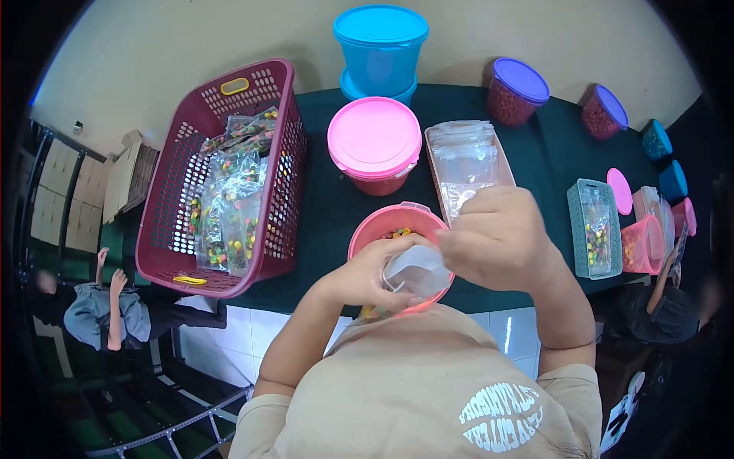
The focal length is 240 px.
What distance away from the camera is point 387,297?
23.2cm

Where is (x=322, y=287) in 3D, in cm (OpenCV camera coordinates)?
(-5.9, 6.5, 27.3)

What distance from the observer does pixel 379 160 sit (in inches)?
18.67

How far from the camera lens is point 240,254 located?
521 mm

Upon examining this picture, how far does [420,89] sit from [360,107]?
15.48 inches

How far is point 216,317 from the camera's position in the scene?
1.409 m

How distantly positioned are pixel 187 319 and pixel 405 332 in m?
1.752

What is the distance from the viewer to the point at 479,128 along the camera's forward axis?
1.910ft

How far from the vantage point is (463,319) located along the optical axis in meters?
0.417

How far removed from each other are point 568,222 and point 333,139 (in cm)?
78.2

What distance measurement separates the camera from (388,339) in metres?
0.312

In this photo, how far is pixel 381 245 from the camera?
26.0 centimetres

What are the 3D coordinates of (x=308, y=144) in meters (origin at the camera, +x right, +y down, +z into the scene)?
(-0.200, -0.282, 0.692)

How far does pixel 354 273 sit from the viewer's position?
258 mm

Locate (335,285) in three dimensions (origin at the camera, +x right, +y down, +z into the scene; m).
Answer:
(-0.041, 0.060, 0.263)

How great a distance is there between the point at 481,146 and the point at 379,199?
355 mm

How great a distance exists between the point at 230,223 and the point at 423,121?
67.4cm
